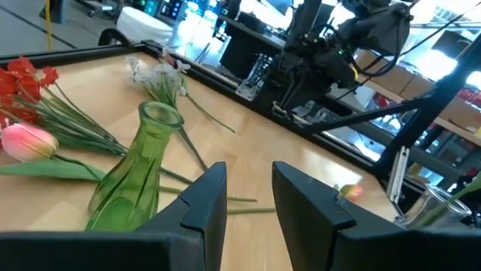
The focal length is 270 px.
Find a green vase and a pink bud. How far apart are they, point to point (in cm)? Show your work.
Green vase: at (122, 206), depth: about 22.9 cm
Pink bud: at (29, 143), depth: about 25.2 cm
Difference across the image: about 10.9 cm
Depth difference = 25.2 - 22.9 = 2.3 cm
Total distance = sqrt(difference across the image^2 + depth difference^2) = sqrt(10.9^2 + 2.3^2) = 11.1 cm
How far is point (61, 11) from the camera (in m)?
3.00
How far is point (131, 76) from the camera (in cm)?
57.1
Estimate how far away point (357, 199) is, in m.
0.52
